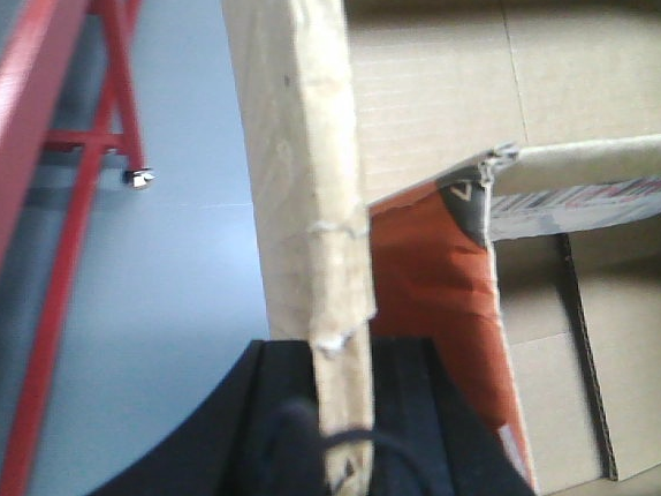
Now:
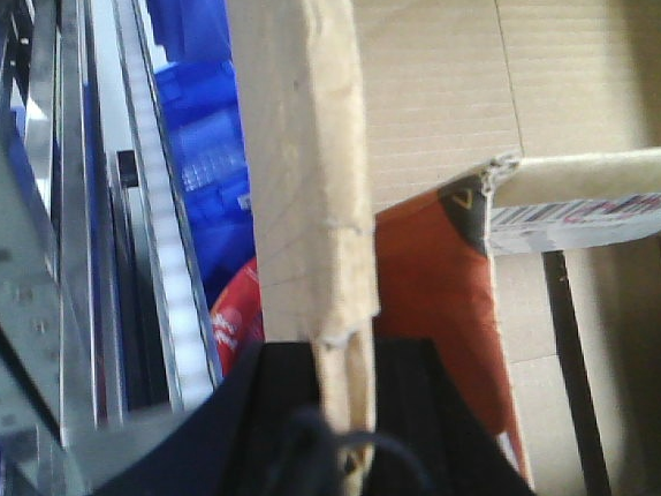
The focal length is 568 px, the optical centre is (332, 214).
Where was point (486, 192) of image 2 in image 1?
[485, 182]
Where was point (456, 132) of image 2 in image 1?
[457, 114]
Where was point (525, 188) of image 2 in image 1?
[526, 176]
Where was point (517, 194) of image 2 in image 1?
[518, 182]
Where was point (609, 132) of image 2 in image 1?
[614, 110]
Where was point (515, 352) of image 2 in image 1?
[518, 335]
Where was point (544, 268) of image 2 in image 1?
[548, 249]
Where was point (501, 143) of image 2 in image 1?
[503, 124]
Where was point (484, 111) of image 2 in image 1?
[485, 91]
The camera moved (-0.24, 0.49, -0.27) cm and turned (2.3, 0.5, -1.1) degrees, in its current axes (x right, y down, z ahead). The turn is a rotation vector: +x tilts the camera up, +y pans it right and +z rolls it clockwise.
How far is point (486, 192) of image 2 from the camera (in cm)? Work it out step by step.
In image 1: (485, 182)
Lens distortion: small
Corrected for the turn = (485, 182) rotated by (-2.3, -0.5, 1.1) degrees = (480, 208)
Disparity in y = 208 - 192 = 16 px
Pixels from centre = 208 - 214 = -6 px
Depth = (focal length * move down - pixels from centre * move ahead) / disparity = (568 * 0.49 - (-6) * (-0.27)) / 16 = (278.32 - 1.62) / 16 = 276.7 / 16 = 17.3 cm
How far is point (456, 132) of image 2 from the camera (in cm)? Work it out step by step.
In image 1: (457, 114)
Lens distortion: small
Corrected for the turn = (457, 114) rotated by (-2.3, -0.5, 1.1) degrees = (453, 140)
Disparity in y = 140 - 132 = 8 px, too small to triangulate
Depth by eye ≈ 31.1 cm
